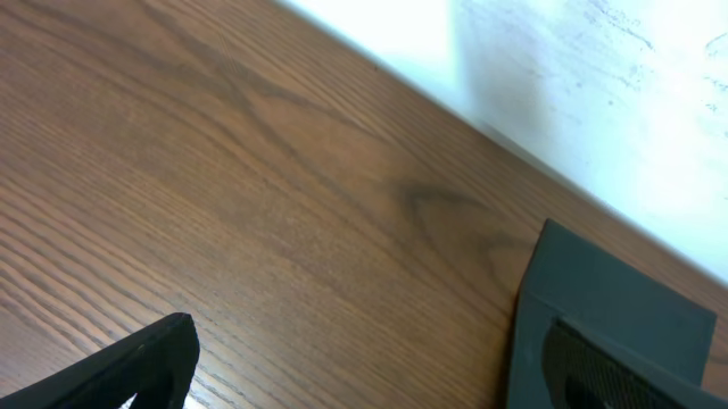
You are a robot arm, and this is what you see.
[request] Quick one: depth of the spot at pixel (627, 74), in m?
[reply] 0.270
[request] What is the depth value of the spot at pixel (623, 201), in m?
[reply] 0.378
[request] How far is the spot at pixel (519, 100) from me, looking through this camera, in m?
[reply] 0.344
[request] What depth would a depth sensor at the camera report for the spot at pixel (48, 307), in m?
[reply] 0.287
[request] Taking the spot at pixel (187, 298) as the reference, how far behind it is the spot at pixel (211, 58) in depth, in m?
[reply] 0.049
[request] What distance separates the spot at pixel (505, 226) from the camera, in m?
[reply] 0.360
[request] Can you estimate how far the spot at pixel (623, 201) is from the spot at pixel (505, 226), in m?
[reply] 0.133
[request] Quick check: how far is the spot at pixel (48, 307) from the spot at pixel (211, 58), in m?
[reply] 0.252
